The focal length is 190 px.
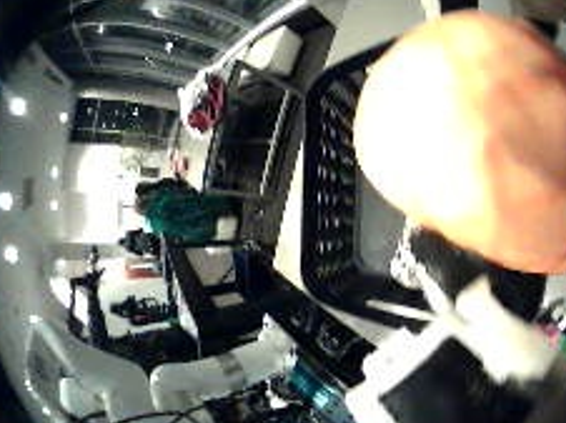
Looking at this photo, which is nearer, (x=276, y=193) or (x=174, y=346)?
(x=174, y=346)

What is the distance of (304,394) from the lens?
35.7 centimetres

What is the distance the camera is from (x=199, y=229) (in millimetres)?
1880

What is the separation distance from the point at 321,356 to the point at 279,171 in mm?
1479

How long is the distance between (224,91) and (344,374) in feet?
5.015

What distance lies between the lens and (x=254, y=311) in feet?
2.188

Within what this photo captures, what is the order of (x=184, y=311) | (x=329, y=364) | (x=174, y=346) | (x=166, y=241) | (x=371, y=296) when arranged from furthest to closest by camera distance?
(x=166, y=241)
(x=184, y=311)
(x=174, y=346)
(x=329, y=364)
(x=371, y=296)

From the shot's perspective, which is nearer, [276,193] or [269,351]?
[269,351]

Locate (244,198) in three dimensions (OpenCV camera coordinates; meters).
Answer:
(-0.438, -0.142, 2.143)

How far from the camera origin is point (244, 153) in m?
2.222

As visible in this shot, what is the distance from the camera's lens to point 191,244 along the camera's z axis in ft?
4.118

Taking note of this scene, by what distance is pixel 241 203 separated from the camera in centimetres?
218.4

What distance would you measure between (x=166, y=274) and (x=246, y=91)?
2.467 metres

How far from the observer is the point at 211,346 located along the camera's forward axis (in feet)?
1.857

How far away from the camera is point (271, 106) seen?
6.129ft

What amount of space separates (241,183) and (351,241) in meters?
1.983

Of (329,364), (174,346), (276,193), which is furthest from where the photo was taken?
(276,193)

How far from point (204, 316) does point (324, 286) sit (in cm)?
52.3

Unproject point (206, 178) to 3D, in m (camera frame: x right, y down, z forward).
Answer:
(-0.532, -0.227, 1.294)

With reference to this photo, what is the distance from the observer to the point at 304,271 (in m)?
0.276

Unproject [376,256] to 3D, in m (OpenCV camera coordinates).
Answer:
(0.168, 0.081, 0.307)

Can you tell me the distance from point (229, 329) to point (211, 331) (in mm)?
65

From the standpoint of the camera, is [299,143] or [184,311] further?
[299,143]
